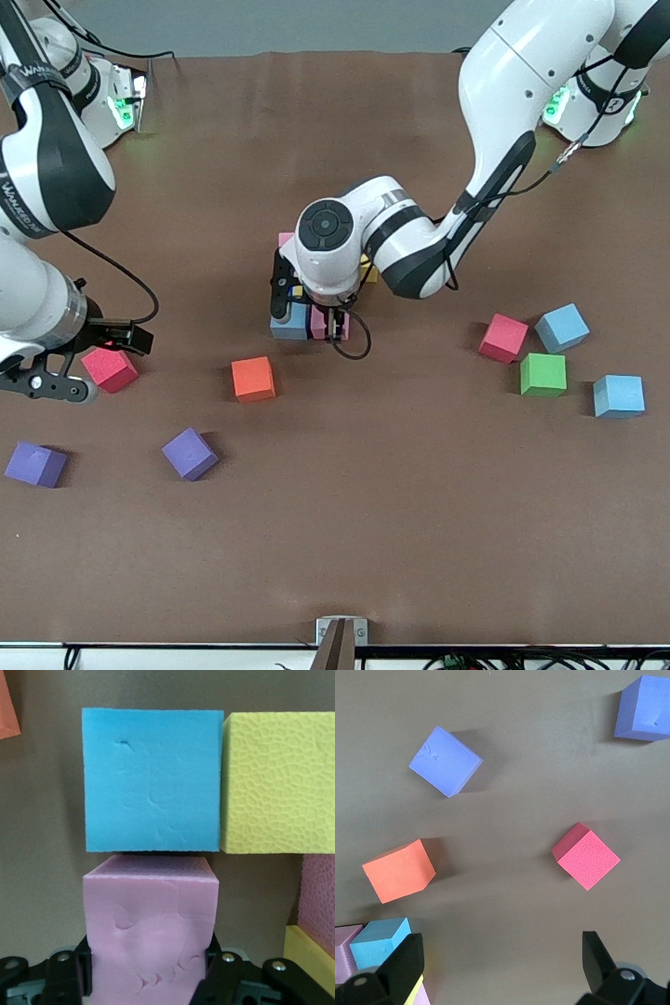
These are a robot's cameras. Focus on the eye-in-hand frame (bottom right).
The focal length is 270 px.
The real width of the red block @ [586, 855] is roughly 3.2 inches.
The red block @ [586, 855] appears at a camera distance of 13.8 inches.
